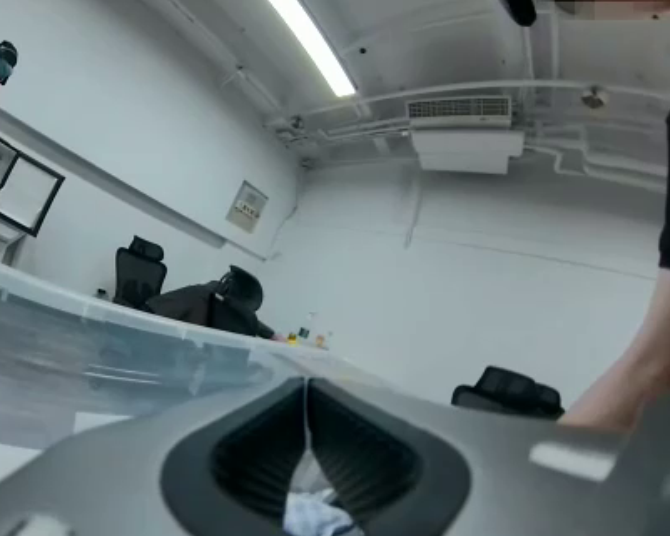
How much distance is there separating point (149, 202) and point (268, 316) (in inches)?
75.13

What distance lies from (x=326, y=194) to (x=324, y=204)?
0.159 metres

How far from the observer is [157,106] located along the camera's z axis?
1.806 metres

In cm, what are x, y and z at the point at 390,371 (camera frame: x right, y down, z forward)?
(51.7, 95.2, 224.7)

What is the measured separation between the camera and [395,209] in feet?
9.081

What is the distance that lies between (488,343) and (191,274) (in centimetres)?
308.5

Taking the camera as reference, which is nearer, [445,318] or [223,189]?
[445,318]

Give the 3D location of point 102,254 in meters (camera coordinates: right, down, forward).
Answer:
(-2.213, -0.099, 1.822)

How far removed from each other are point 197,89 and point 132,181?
1216 mm

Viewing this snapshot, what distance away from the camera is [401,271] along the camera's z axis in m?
2.510

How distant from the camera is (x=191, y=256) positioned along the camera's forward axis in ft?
8.503

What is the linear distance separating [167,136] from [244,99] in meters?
1.085

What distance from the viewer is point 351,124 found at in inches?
103.30

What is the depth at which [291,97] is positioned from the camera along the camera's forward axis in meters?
2.530

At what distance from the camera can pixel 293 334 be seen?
207.3cm

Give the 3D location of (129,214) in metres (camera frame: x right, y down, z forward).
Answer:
(-2.006, -0.510, 1.954)

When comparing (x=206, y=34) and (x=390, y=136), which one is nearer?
(x=206, y=34)

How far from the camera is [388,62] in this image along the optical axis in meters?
1.976

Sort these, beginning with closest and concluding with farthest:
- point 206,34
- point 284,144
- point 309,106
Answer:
point 206,34
point 309,106
point 284,144

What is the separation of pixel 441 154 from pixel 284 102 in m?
1.810

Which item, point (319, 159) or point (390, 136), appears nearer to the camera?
point (390, 136)

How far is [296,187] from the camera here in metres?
3.550

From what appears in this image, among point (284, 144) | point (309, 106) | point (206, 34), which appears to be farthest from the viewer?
point (284, 144)
